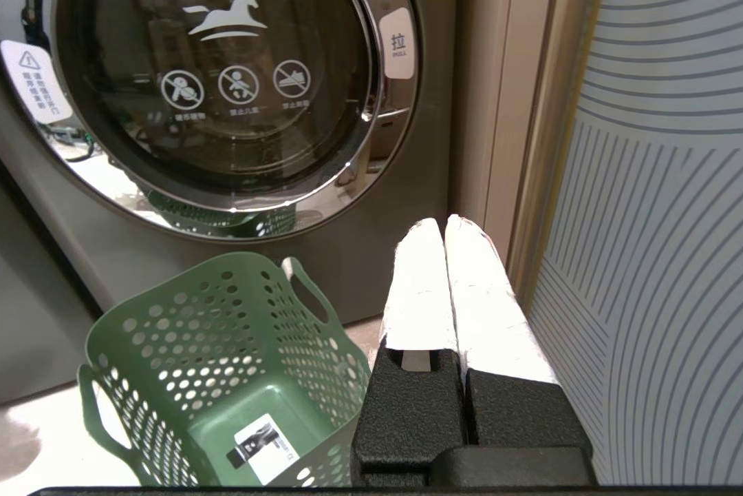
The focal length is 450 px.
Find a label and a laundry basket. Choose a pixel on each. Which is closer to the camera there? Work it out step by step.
Label: pixel (27, 57), depth: about 52.3 cm
Laundry basket: pixel (231, 376), depth: about 82.4 cm
Depths: 52.3 < 82.4
Closer to the camera: label
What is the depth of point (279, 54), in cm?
60.9
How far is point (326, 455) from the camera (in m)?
0.518
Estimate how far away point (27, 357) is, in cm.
81.1
